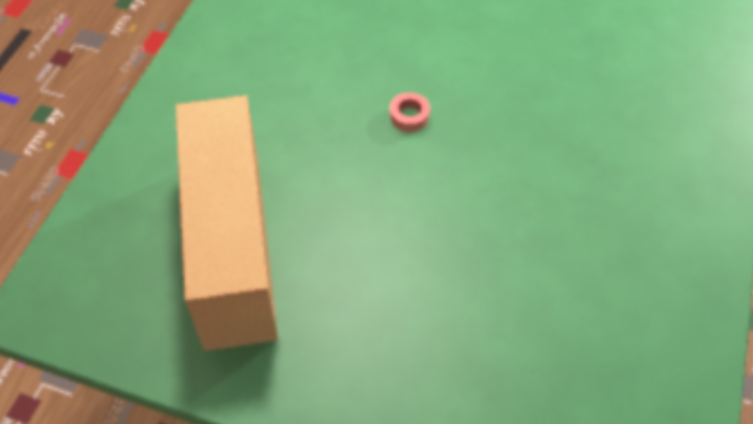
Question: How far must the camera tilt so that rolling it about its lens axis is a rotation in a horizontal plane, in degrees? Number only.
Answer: 33

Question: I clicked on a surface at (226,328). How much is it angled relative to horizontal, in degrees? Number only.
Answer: 90

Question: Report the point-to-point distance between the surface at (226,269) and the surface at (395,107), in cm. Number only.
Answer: 35.9

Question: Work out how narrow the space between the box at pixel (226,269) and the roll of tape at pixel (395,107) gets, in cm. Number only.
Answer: 17.9

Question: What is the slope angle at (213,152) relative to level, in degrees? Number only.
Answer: 0

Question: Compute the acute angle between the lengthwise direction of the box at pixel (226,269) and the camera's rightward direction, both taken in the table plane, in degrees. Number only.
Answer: 80

